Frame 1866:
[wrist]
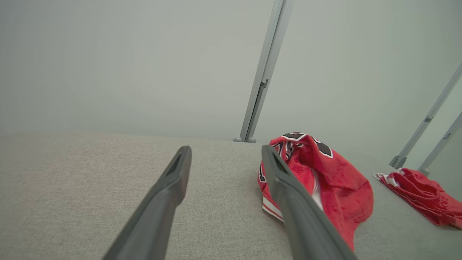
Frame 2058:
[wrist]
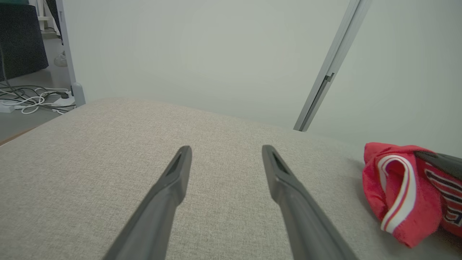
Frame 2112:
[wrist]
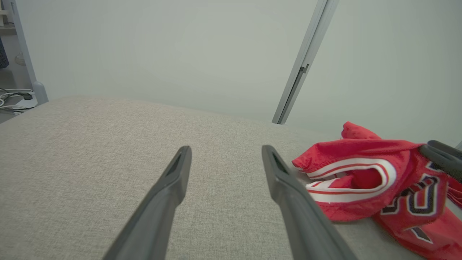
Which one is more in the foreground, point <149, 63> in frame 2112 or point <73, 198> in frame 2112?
Point <73, 198> in frame 2112
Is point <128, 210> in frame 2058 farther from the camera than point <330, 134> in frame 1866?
No
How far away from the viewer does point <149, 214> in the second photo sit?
62 millimeters
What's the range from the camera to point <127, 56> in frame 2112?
612 millimeters
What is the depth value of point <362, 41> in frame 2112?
614 millimeters
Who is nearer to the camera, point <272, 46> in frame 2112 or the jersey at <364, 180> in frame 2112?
The jersey at <364, 180> in frame 2112
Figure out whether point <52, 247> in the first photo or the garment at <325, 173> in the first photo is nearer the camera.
Point <52, 247> in the first photo
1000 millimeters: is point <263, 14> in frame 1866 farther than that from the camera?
No
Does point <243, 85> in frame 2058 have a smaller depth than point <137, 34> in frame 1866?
No
